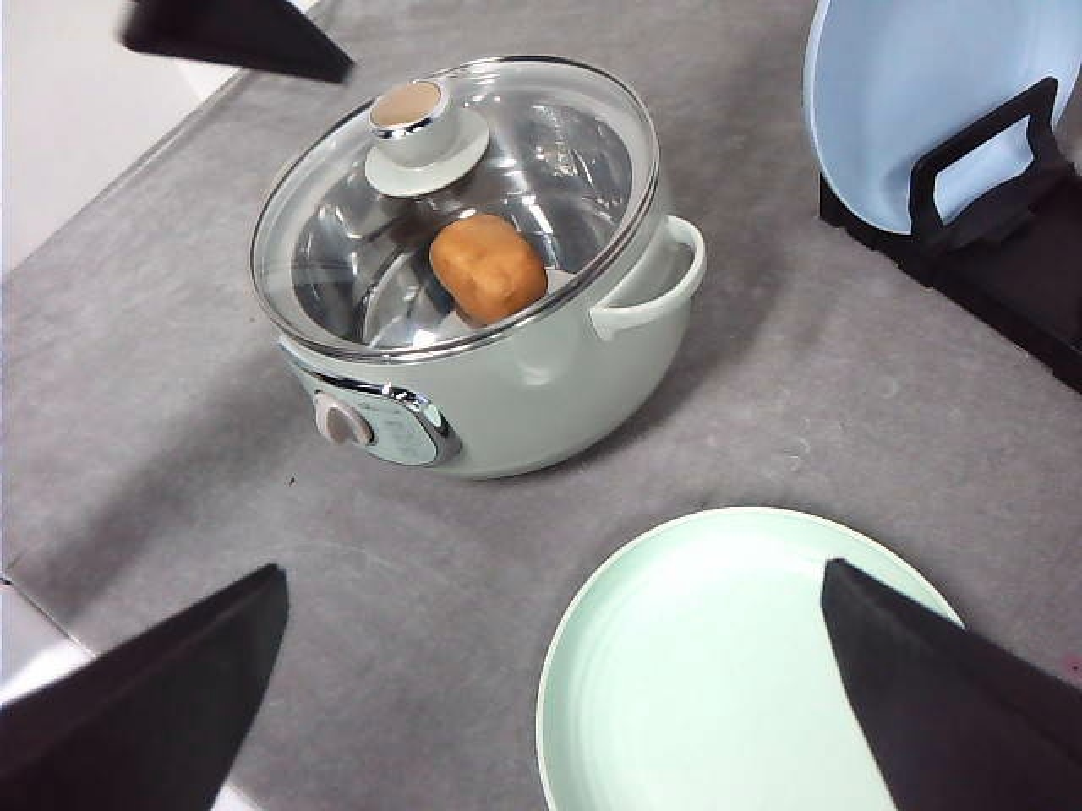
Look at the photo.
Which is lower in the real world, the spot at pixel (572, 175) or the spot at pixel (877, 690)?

the spot at pixel (572, 175)

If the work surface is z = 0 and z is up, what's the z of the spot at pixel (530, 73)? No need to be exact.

14 centimeters

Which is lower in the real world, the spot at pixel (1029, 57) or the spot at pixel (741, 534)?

the spot at pixel (741, 534)

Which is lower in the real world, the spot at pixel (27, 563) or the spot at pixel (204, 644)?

the spot at pixel (27, 563)

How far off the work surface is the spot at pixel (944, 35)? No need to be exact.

10 centimeters

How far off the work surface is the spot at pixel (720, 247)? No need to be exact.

0 centimeters

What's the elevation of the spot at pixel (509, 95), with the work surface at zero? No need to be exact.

13 centimeters

